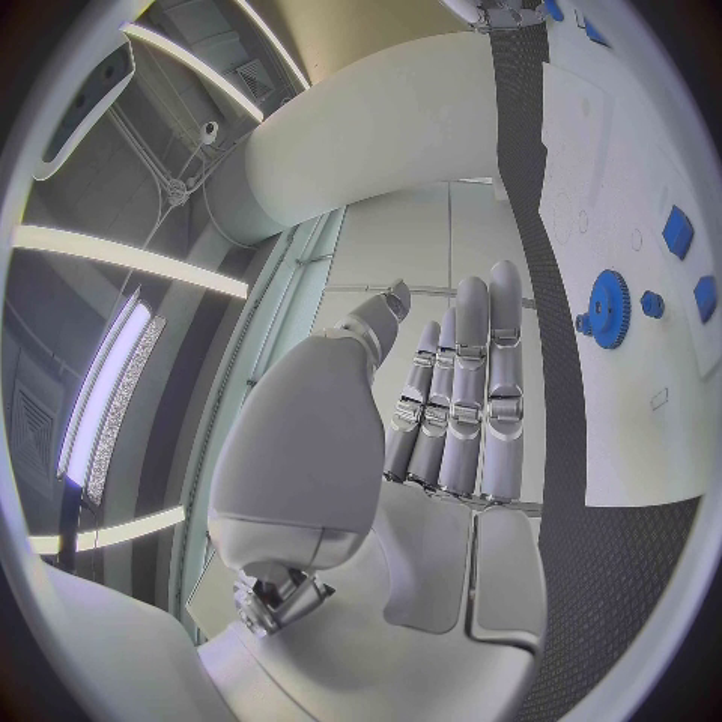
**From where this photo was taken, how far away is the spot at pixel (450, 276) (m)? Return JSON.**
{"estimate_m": 1.14}

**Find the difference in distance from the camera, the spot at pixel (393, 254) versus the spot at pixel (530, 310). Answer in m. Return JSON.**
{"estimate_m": 0.41}

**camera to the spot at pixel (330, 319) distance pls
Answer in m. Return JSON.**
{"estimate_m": 1.32}

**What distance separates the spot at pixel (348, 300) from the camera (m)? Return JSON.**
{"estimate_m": 1.34}

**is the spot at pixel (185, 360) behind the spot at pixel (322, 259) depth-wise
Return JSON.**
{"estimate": false}

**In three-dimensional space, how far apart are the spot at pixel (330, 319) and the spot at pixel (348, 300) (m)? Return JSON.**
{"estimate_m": 0.16}

